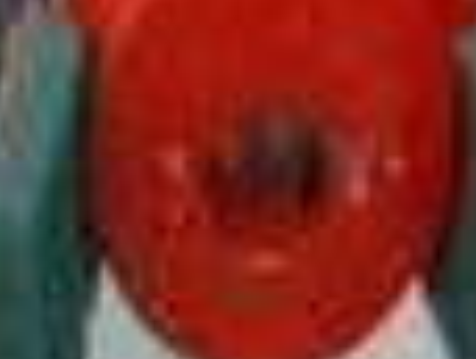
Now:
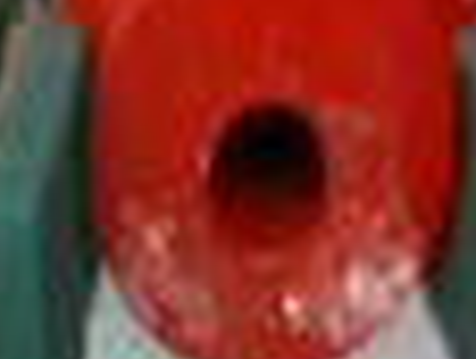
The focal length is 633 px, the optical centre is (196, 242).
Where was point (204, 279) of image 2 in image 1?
moved
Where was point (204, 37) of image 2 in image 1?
moved
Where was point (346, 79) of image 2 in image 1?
moved
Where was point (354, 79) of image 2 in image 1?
moved
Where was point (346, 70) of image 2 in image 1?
moved
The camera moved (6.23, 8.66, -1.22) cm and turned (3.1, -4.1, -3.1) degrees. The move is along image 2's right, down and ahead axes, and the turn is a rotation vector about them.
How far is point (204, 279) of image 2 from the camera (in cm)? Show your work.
Match in image 1: it moved, so can't triangulate
Depth: about 9.6 cm
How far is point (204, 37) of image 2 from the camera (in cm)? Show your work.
Match in image 1: it moved, so can't triangulate
Depth: about 8.3 cm
